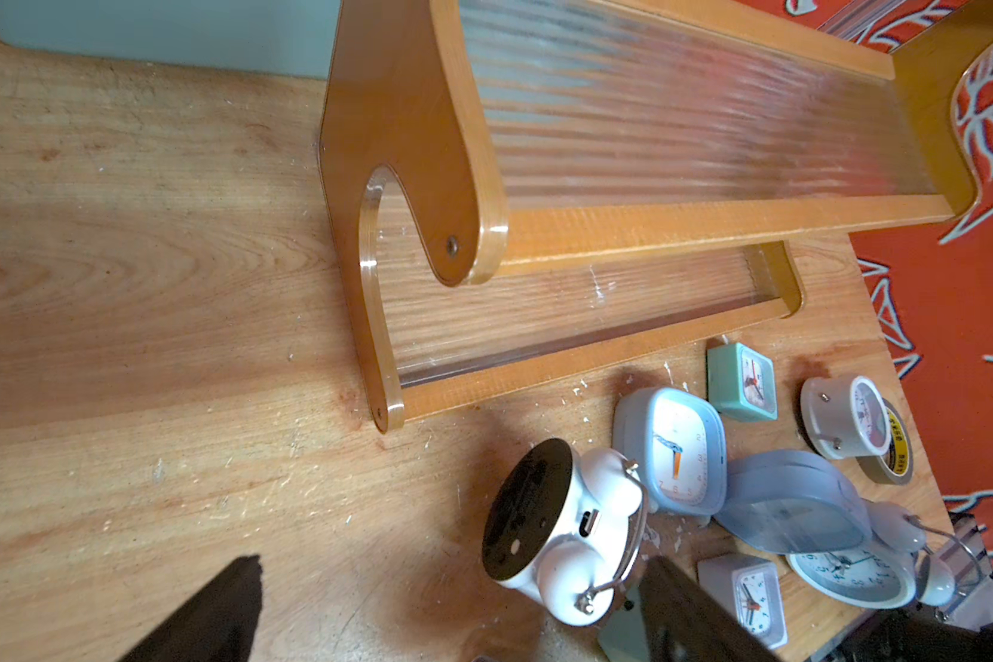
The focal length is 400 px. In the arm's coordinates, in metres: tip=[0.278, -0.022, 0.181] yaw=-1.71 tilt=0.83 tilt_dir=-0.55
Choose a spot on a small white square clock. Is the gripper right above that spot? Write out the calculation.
Small white square clock: at (747, 596)
Where the gripper would land: (335, 511)
Gap right in the picture ≈ 0.331 m
Gap up in the picture ≈ -0.071 m
Picture right, in the arm's axes = (cos(yaw), sin(yaw)) = (cos(-1.71), sin(-1.71)) = (-0.139, -0.990)
Picture up, in the arm's axes = (-sin(yaw), cos(yaw)) = (0.990, -0.139)
Move = gap right · picture right + gap up · picture up = 0.331 · (-0.139, -0.990) + (-0.071) · (0.990, -0.139) = (-0.116, -0.318) m
Target = tip + move = (0.278, -0.022) + (-0.116, -0.318) = (0.162, -0.340) m
Distance to move = √((-0.116)² + (-0.318)²) = 0.338 m
Lined up (within 0.02 m)? 0.338 ≥ 0.02, so no
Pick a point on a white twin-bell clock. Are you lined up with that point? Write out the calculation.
White twin-bell clock: at (560, 533)
Where the gripper would land: (335, 511)
Gap right in the picture ≈ 0.100 m
Gap up in the picture ≈ -0.006 m
Picture right, in the arm's axes = (cos(yaw), sin(yaw)) = (cos(-1.71), sin(-1.71)) = (-0.139, -0.990)
Picture up, in the arm's axes = (-sin(yaw), cos(yaw)) = (0.990, -0.139)
Move = gap right · picture right + gap up · picture up = 0.100 · (-0.139, -0.990) + (-0.006) · (0.990, -0.139) = (-0.020, -0.098) m
Target = tip + move = (0.278, -0.022) + (-0.020, -0.098) = (0.258, -0.120) m
Distance to move = √((-0.020)² + (-0.098)²) = 0.100 m
Lined up (within 0.02 m)? 0.100 ≥ 0.02, so no
